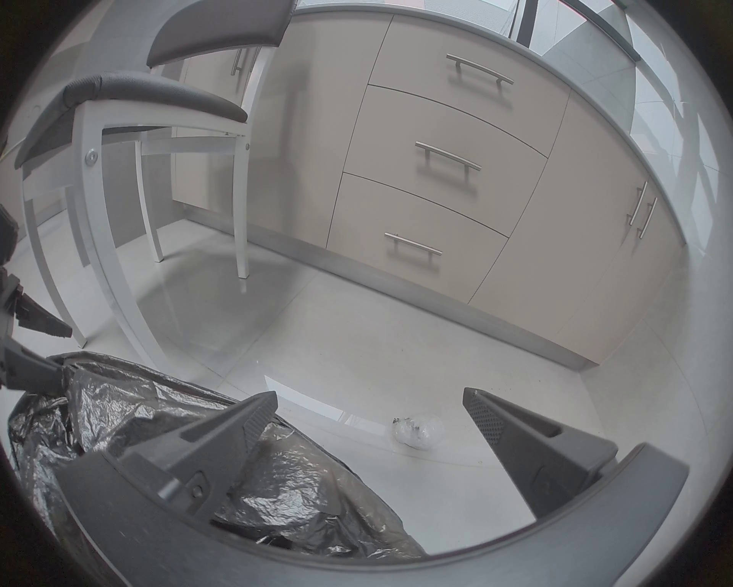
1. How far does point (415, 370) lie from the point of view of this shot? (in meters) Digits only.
0.456
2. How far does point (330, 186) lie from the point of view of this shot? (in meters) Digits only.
0.474
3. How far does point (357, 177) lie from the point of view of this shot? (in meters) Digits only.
0.447
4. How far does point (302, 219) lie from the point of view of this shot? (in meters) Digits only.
0.541
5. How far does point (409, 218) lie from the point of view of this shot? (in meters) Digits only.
0.472
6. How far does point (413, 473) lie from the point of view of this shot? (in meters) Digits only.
0.265
